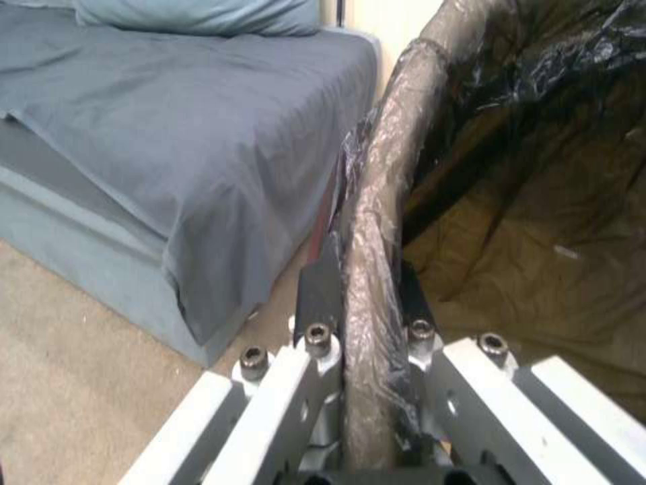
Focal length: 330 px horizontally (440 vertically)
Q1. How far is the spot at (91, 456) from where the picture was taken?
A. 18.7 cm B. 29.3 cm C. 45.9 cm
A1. C.

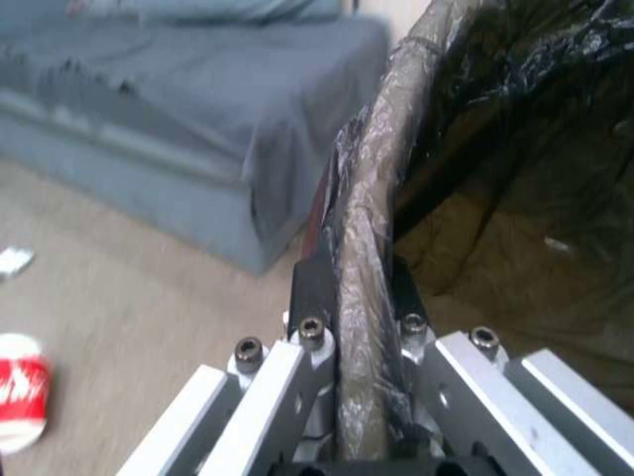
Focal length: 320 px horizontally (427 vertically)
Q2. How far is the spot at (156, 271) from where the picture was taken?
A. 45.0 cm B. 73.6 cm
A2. B.

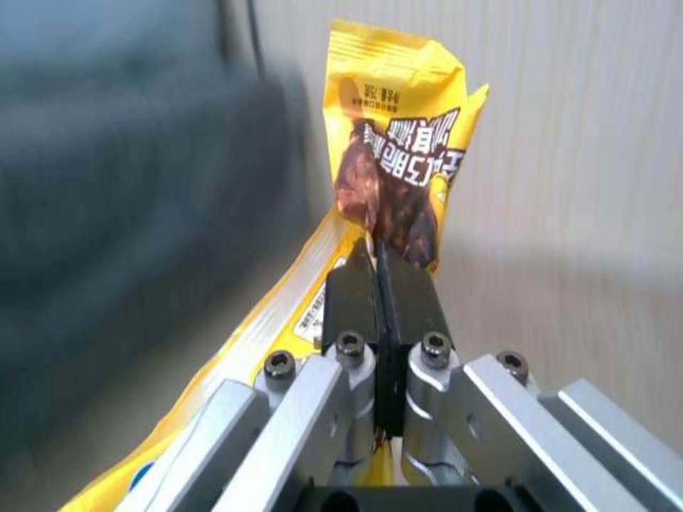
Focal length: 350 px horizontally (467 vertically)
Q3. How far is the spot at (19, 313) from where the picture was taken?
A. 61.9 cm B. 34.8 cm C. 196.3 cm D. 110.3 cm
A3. B.

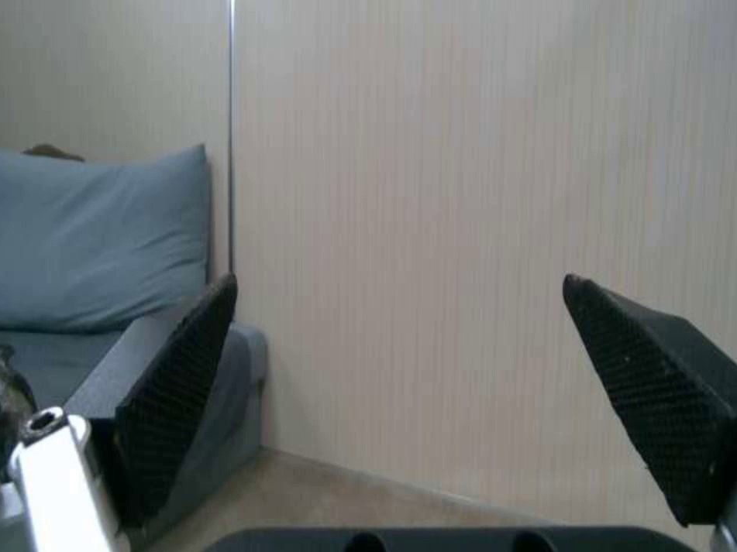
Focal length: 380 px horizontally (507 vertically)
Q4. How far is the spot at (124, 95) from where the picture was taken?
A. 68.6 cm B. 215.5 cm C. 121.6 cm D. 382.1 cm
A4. C.

